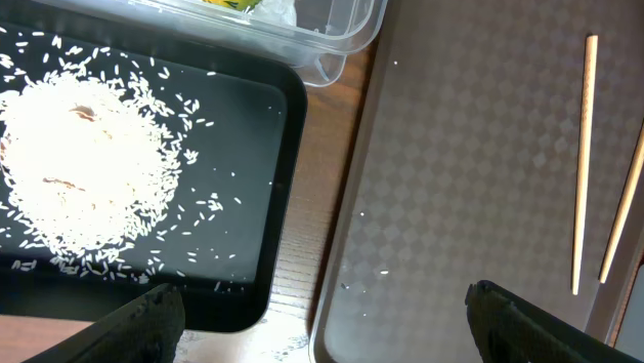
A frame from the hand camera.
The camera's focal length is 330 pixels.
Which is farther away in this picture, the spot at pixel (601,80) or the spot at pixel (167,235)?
the spot at pixel (601,80)
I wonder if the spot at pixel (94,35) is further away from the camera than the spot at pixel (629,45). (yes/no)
no
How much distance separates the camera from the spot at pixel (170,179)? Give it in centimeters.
24.6 cm
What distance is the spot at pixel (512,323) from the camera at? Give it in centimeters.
7.2 cm
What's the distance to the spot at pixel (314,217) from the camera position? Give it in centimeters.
27.1 cm
